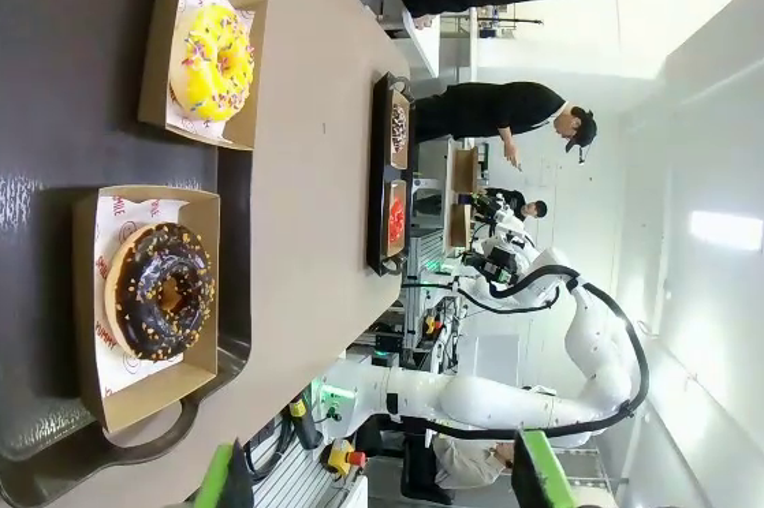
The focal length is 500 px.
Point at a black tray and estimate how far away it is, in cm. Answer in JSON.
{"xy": [383, 172], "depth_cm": 88.8}
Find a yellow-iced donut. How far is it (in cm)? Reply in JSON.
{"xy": [213, 60], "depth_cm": 31.4}
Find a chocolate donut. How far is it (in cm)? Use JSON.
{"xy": [159, 283], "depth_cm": 29.4}
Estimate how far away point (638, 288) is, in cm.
431.0
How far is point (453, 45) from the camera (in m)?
4.058
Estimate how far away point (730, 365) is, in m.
2.486
